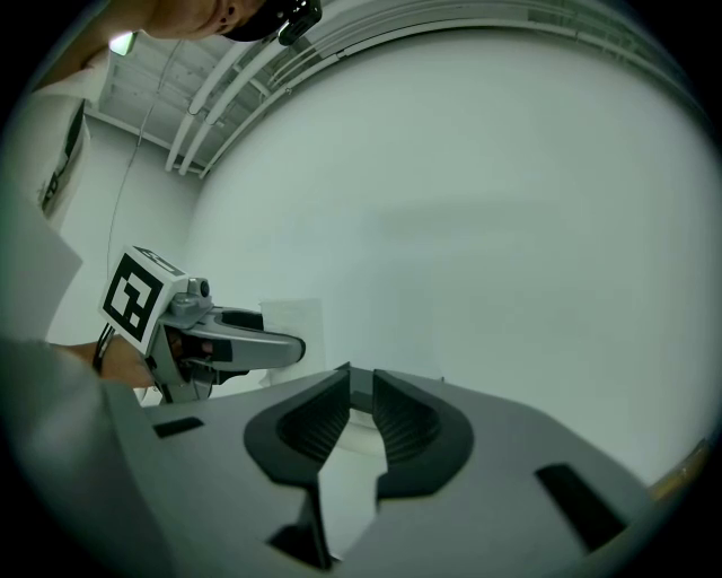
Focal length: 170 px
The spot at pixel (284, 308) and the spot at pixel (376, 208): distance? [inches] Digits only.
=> 10.7
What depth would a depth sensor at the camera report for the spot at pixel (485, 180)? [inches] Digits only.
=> 9.5
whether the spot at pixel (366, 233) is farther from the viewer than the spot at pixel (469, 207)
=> Yes
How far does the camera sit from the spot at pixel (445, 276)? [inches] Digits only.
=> 10.2
